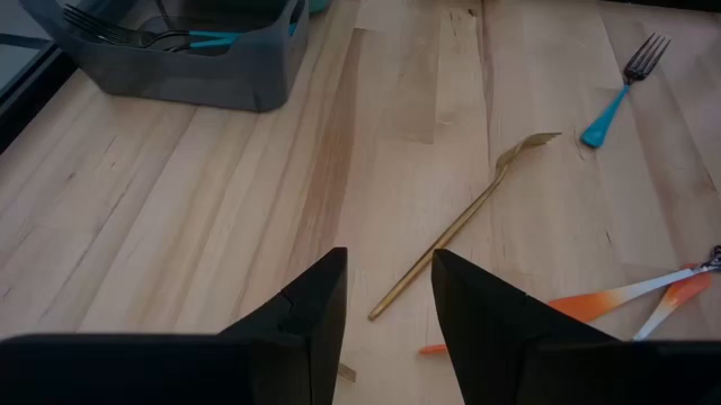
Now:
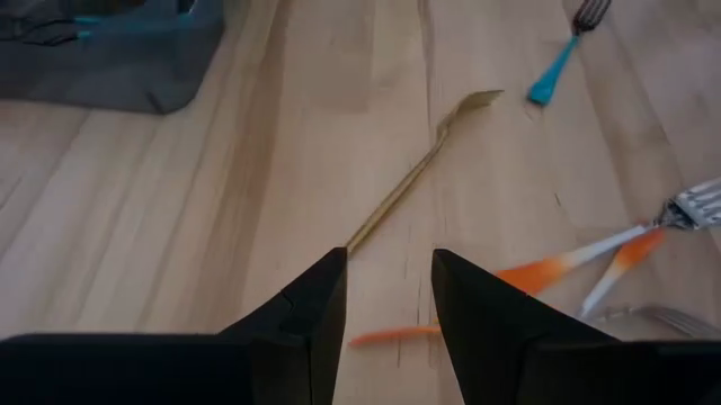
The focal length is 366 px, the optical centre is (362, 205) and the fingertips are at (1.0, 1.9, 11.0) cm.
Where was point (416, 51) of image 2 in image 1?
[476, 89]
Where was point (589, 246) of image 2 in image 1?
[637, 284]
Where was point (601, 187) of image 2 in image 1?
[649, 229]
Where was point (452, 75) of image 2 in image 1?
[511, 115]
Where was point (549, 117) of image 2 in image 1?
[600, 159]
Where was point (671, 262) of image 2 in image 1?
[717, 306]
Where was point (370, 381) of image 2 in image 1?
[438, 388]
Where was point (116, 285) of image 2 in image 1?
[211, 286]
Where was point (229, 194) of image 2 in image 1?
[310, 205]
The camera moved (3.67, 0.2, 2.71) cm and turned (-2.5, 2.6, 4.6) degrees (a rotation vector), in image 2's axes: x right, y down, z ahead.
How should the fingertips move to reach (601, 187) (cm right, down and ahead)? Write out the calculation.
Match in image 1: (649, 229)
Lens distortion: small, but the shift is too small to rely on once the turn is undone
Depth: about 25.4 cm
Right of the camera = (x - centre x) * depth / focal length = (601 - 362) * 25.4 / 366 = 16.6 cm
Down from the camera = (y - centre y) * depth / focal length = (187 - 205) * 25.4 / 366 = -1.2 cm
Offset = (right, down, depth) - fingertips = (16.6, -1.2, 25.4) - (1.0, 1.9, 11.0) = (15.6, -3.1, 14.4) cm
If I closed now, would that point be between the fingertips? no
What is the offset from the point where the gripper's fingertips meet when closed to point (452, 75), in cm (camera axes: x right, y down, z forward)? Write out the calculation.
Match in image 1: (511, 115)
Lens distortion: small
With the camera's turn undone = (511, 115) rotated by (2.5, -2.6, -4.6) degrees = (485, 89)
Parallax in x = 485 - 452 = 33 px
Pixels from centre = 485 - 362 = 123 px
Depth = (focal length * move right - pixels from centre * move ahead) / parallax = (366 * 3.67 - 123 * 2.71) / 33 = (1343.22 - 333.33) / 33 = 1009.89 / 33 = 30.6 cm
Right of the camera = (x - centre x) * depth / focal length = (452 - 362) * 30.6 / 366 = 7.5 cm
Down from the camera = (y - centre y) * depth / focal length = (75 - 205) * 30.6 / 366 = -10.9 cm
Offset = (right, down, depth) - fingertips = (7.5, -10.9, 30.6) - (1.0, 1.9, 11.0) = (6.5, -12.8, 19.6) cm
If I closed now, would that point be between the fingertips? no
